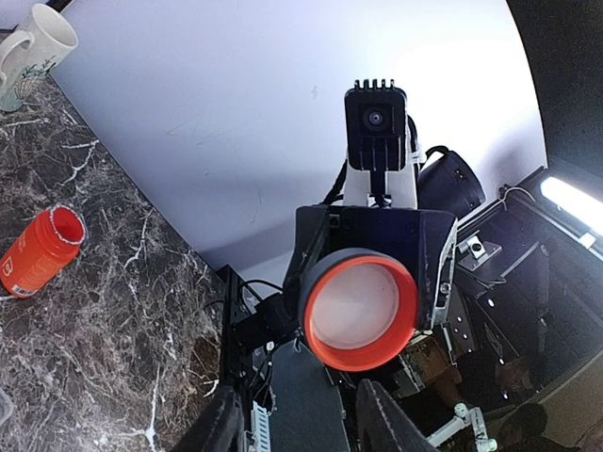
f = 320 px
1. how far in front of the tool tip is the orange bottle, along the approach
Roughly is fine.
0.13 metres
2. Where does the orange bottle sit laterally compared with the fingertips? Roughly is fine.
0.21 metres to the left
